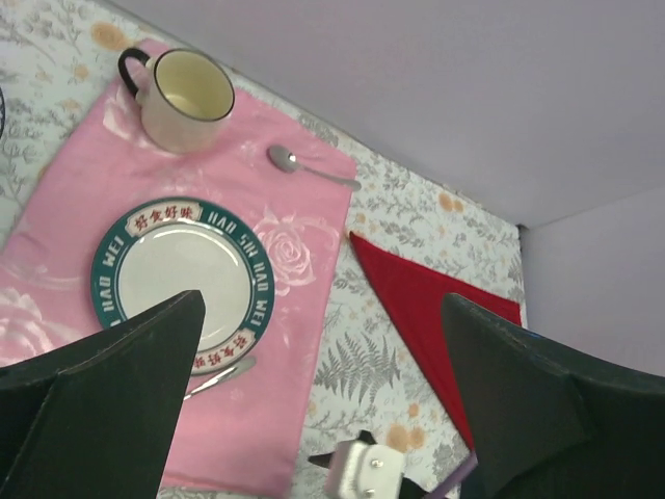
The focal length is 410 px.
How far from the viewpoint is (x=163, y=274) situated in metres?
0.445

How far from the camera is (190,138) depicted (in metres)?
0.470

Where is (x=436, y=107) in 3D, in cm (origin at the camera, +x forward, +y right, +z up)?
(64.3, 17.8, 23.1)

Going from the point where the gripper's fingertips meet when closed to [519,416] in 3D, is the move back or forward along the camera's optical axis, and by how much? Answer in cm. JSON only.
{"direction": "back", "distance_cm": 5.8}

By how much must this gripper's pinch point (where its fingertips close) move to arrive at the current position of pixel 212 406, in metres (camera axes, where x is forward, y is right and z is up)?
(0.291, -0.120, -0.149)

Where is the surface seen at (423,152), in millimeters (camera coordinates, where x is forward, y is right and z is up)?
(740, 180, 183)

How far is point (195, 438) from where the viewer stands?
0.421 m

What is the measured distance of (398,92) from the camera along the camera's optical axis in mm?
620

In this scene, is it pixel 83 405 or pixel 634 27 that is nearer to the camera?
pixel 83 405

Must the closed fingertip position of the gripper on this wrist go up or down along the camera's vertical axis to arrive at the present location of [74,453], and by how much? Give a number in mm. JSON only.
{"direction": "down", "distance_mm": 19}

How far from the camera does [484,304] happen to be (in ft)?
2.567

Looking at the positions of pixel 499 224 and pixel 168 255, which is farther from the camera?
pixel 499 224

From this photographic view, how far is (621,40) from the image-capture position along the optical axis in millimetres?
513

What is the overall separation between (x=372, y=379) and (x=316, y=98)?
43.8 centimetres

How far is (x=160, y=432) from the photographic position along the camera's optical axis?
11.3 cm

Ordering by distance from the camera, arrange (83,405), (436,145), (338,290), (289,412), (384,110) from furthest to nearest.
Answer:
1. (436,145)
2. (384,110)
3. (338,290)
4. (289,412)
5. (83,405)

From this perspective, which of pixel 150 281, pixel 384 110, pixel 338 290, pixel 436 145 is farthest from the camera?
pixel 436 145

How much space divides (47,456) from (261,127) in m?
0.556

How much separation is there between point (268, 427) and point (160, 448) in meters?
0.385

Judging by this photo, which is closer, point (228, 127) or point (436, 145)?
point (228, 127)

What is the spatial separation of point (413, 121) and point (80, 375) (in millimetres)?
672

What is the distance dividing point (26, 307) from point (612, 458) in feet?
1.441

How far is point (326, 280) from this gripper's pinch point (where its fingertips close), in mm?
426

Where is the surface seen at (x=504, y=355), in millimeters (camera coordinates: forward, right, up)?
(98, 43, -25)

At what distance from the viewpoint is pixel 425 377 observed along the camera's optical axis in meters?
0.643

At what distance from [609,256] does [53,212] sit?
0.936 metres

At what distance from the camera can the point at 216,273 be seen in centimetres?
48.0
